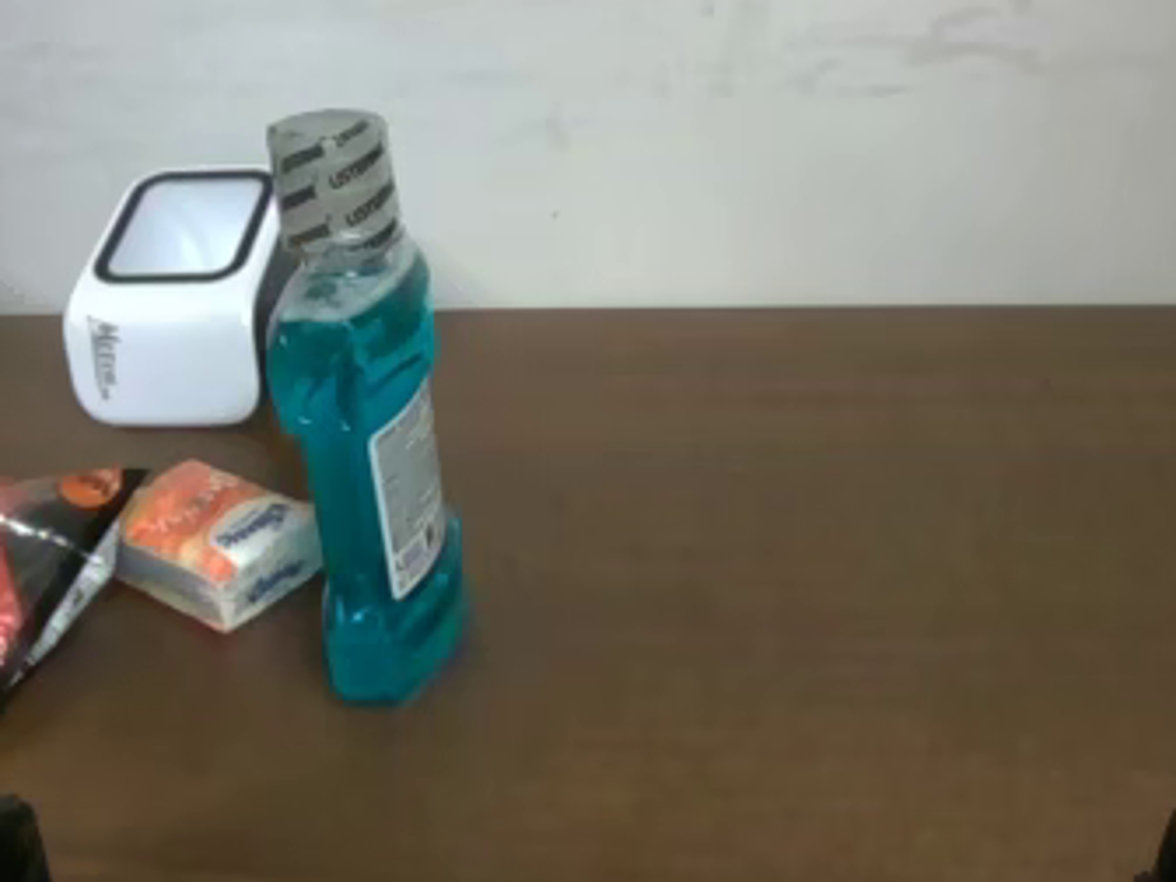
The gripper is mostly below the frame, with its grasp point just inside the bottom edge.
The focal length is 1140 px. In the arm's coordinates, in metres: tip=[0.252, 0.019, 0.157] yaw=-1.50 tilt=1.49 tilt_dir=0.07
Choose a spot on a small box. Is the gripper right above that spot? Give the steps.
Small box: pixel (218, 537)
Spot straight below the gripper: below the image
Offset right in the image ≈ -0.139 m
Offset up in the image ≈ 0.263 m
Image right, in the arm's axes = (cos(yaw), sin(yaw)) = (cos(-1.50), sin(-1.50)) = (0.071, -0.997)
Image up, in the arm's axes = (-sin(yaw), cos(yaw)) = (0.997, 0.071)
Move = offset right × image right + offset up × image up = -0.139 × (0.071, -0.997) + 0.263 × (0.997, 0.071) = (0.252, 0.157) m
New position = tip + move = (0.252, 0.019) + (0.252, 0.157) = (0.504, 0.176) m
Length of the move = √(0.252² + 0.157²) = 0.297 m
Lined up (within 0.02 m)? 0.297 ≥ 0.02, so no
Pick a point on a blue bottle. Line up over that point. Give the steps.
Blue bottle: pixel (348, 337)
Spot straight below the gripper: below the image
Offset right in the image ≈ -0.067 m
Offset up in the image ≈ 0.206 m
Image right, in the arm's axes = (cos(yaw), sin(yaw)) = (cos(-1.50), sin(-1.50)) = (0.071, -0.997)
Image up, in the arm's axes = (-sin(yaw), cos(yaw)) = (0.997, 0.071)
Move = offset right × image right + offset up × image up = -0.067 × (0.071, -0.997) + 0.206 × (0.997, 0.071) = (0.201, 0.081) m
New position = tip + move = (0.252, 0.019) + (0.201, 0.081) = (0.453, 0.100) m
Length of the move = √(0.201² + 0.081²) = 0.217 m
Lined up already (within 0.02 m)? 0.217 ≥ 0.02, so no
